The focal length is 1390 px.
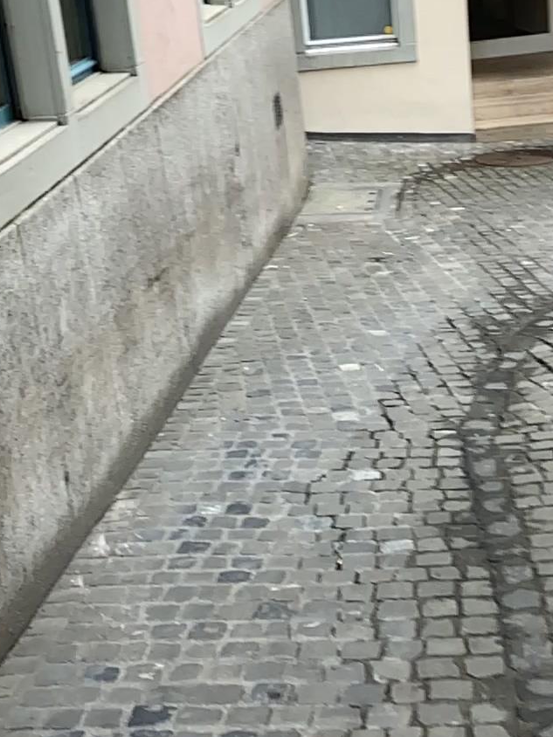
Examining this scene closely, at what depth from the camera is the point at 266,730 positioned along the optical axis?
3.09 m

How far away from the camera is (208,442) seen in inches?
197

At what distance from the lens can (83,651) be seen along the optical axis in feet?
11.6

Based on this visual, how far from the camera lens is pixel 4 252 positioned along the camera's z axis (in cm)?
382

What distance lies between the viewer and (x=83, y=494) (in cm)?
431

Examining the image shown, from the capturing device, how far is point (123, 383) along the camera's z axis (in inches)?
191

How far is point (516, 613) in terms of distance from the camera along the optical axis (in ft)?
11.6
